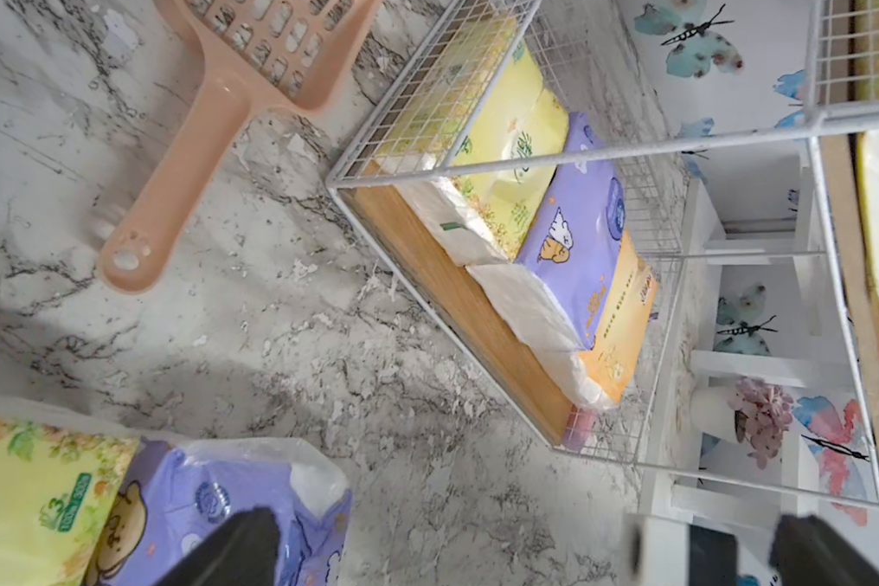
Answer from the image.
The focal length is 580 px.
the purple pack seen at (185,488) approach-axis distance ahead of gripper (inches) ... 3.2
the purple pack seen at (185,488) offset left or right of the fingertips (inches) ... left 4.7
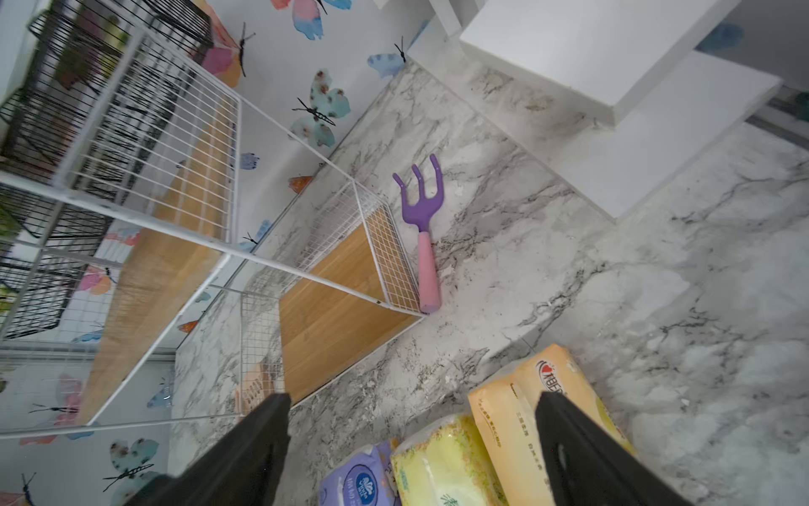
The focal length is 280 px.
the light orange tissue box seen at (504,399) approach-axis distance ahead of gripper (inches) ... 3.8
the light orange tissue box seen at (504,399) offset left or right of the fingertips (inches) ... right 3.1
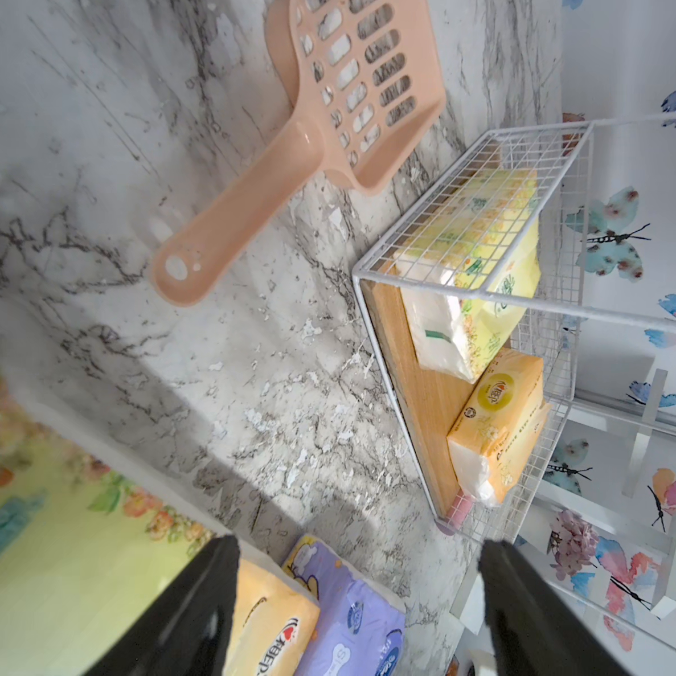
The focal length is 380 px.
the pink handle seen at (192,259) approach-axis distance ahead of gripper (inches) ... 2.9
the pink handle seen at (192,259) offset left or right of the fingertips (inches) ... left 2.3
